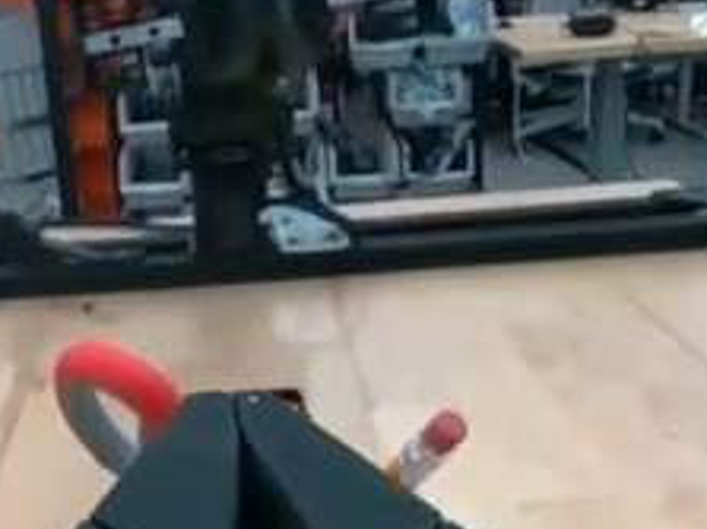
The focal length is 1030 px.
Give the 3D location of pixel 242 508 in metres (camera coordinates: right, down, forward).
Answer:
(-0.009, 0.020, 0.085)

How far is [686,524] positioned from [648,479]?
3.5 cm

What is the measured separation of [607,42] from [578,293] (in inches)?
58.52

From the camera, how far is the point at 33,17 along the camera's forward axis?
7.409 ft

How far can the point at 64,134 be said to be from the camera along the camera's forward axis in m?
2.212

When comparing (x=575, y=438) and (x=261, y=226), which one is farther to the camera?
(x=261, y=226)

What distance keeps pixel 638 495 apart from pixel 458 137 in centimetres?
169.1

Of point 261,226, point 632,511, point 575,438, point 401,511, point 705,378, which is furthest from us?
point 261,226

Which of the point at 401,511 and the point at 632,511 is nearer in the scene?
the point at 401,511

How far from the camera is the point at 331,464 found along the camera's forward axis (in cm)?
8.6

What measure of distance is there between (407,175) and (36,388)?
5.241 feet

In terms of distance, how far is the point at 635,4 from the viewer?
242.5cm

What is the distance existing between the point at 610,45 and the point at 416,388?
1614 mm

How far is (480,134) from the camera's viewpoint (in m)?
2.110

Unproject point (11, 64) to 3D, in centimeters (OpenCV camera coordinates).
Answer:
(-81.0, -47.6, 232.5)

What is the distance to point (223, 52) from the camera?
0.507 m

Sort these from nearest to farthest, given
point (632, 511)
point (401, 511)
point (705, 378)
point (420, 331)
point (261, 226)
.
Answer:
point (401, 511), point (632, 511), point (705, 378), point (420, 331), point (261, 226)

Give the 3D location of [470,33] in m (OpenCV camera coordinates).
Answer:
(0.208, -0.440, 2.038)

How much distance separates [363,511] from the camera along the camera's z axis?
7.6 centimetres

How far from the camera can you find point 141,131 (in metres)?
2.076

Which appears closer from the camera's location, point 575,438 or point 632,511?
point 632,511

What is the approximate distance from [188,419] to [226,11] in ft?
1.387

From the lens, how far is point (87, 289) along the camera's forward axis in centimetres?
68.9
